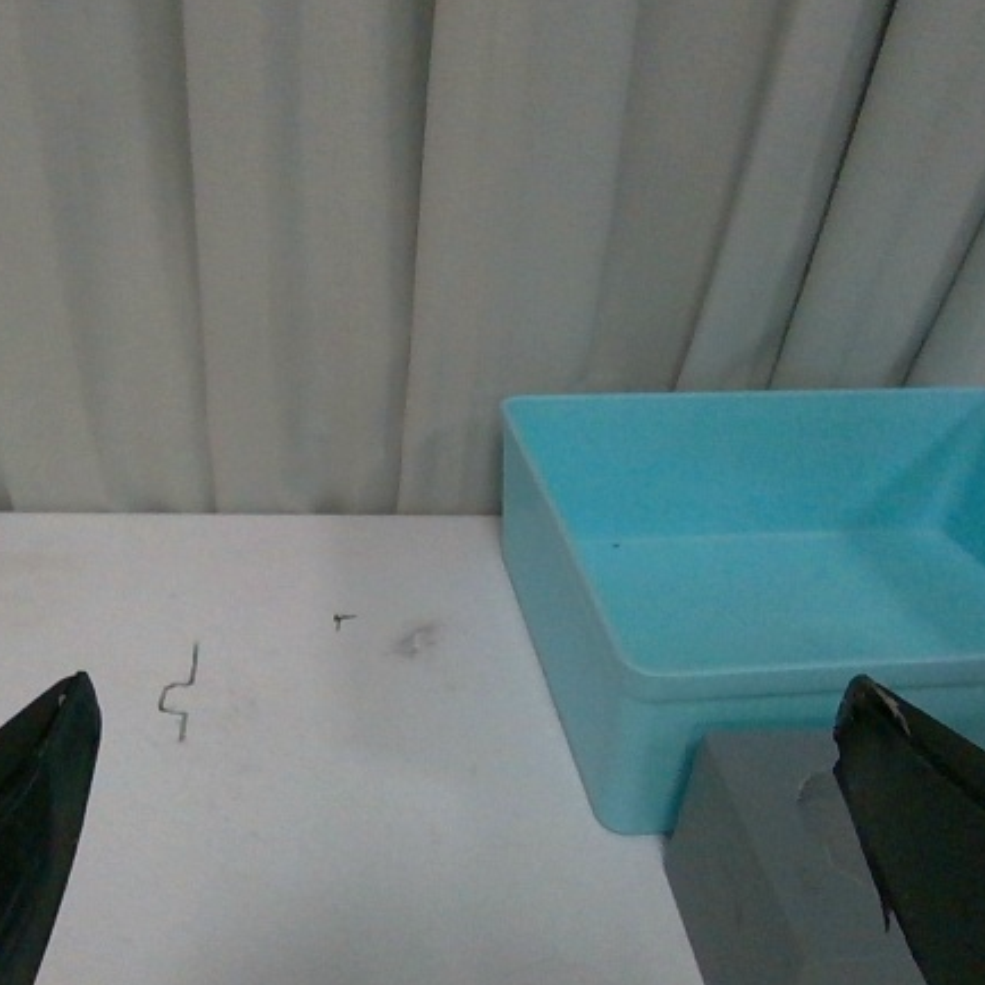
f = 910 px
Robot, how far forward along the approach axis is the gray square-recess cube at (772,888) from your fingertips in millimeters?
roughly 105 mm

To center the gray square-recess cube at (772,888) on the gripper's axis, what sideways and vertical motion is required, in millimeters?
right: 119 mm, down: 180 mm

